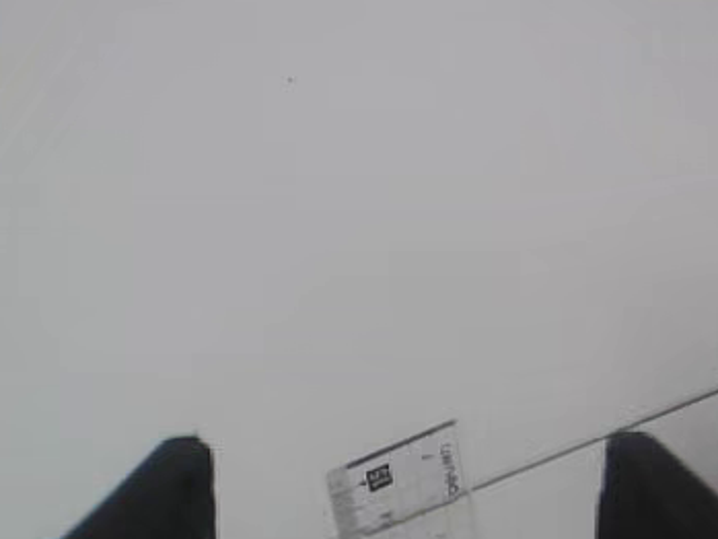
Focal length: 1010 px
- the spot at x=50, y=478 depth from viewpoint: 363 mm
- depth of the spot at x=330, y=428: 381 mm
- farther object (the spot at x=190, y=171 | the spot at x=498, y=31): The spot at x=498, y=31
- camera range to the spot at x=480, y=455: 376 mm
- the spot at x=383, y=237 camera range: 454 mm
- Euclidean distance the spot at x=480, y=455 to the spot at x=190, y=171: 199 mm
